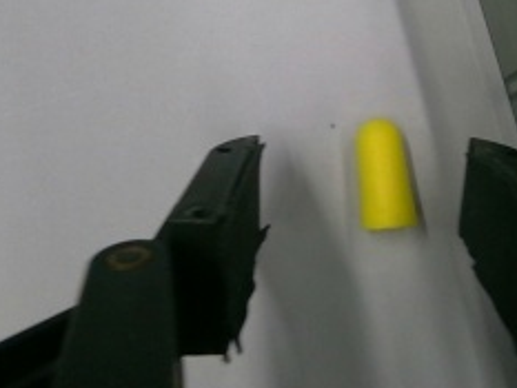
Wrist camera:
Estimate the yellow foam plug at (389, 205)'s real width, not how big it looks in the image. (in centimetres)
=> ~1.1 centimetres
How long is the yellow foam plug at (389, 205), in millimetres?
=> ~23 millimetres
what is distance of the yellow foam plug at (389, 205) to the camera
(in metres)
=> ~0.102 metres
